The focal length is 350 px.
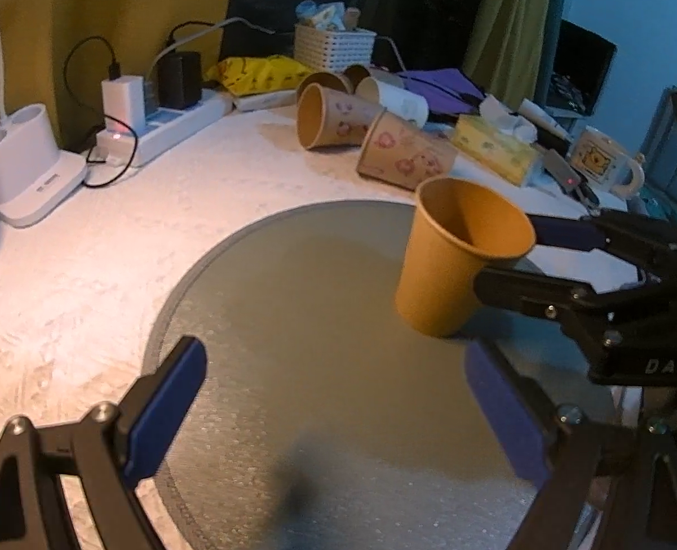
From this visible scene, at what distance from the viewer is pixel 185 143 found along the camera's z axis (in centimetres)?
33.7

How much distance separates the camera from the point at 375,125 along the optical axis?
28.7cm

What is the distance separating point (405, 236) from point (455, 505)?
0.201 m

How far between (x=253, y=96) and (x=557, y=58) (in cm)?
170.7

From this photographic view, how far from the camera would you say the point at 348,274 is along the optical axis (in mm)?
235

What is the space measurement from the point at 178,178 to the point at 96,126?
14.1cm

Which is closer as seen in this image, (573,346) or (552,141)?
(573,346)

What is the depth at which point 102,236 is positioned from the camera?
22.0cm

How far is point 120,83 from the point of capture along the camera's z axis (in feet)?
0.816

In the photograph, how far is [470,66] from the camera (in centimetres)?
92.8

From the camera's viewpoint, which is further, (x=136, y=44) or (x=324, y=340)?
(x=136, y=44)

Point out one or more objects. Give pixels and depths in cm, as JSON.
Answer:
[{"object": "cup", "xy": [454, 256], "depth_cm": 15.5}]

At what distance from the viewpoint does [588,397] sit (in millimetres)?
185

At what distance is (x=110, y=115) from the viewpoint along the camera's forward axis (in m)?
0.271

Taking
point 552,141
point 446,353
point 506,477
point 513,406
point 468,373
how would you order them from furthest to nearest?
point 552,141 → point 446,353 → point 506,477 → point 468,373 → point 513,406

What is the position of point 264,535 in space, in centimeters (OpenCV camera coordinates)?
(-3.1, 11.3, 11.5)

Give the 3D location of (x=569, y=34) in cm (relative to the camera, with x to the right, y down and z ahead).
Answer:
(119.5, -119.0, 113.3)

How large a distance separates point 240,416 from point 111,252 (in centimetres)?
15.5
